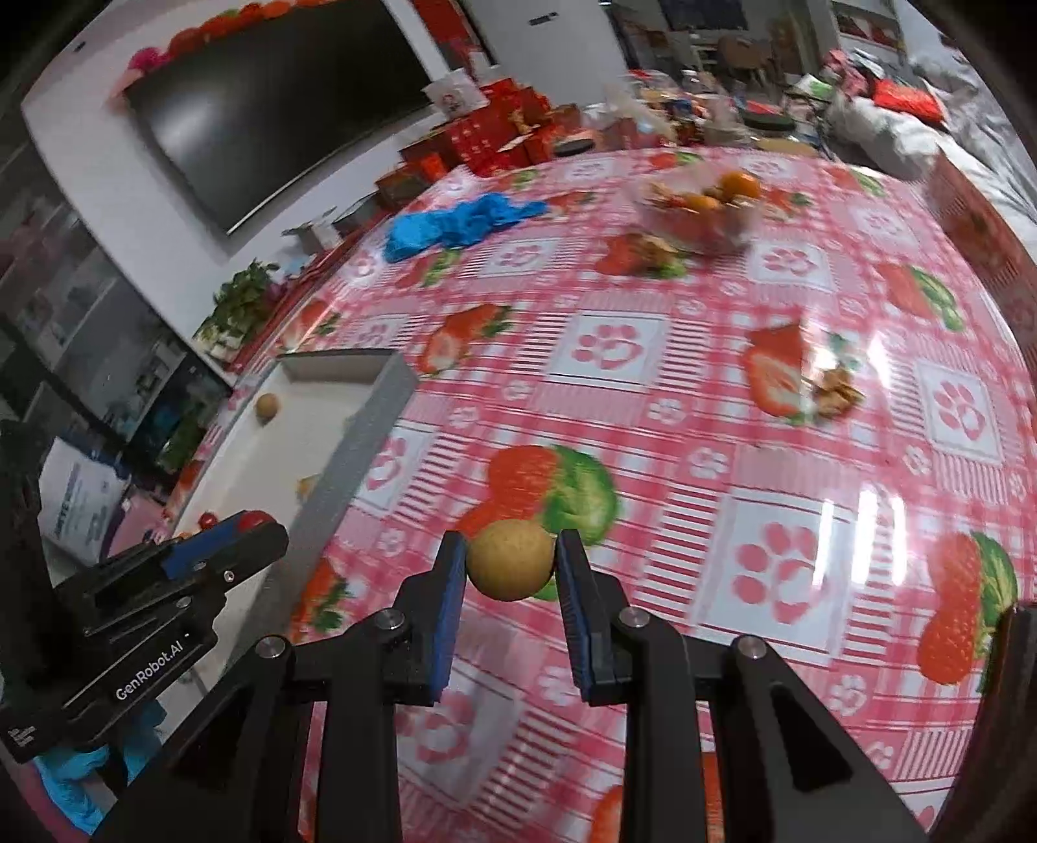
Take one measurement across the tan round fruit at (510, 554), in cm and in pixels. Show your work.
Actual size ≈ 2.3 cm
Endpoints: (510, 519), (510, 600)
Size in the image = 600 - 519 = 81 px
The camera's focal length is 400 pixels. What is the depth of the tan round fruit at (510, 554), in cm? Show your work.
Distance from the camera = focal length · actual size / size in the image = 400 · 2.3 / 81 = 11.4 cm
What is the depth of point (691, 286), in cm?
25.7
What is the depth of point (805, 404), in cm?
17.3
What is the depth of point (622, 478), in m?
0.196
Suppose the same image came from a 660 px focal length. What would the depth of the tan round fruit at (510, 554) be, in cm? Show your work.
Distance from the camera = focal length · actual size / size in the image = 660 · 2.3 / 81 = 18.7 cm
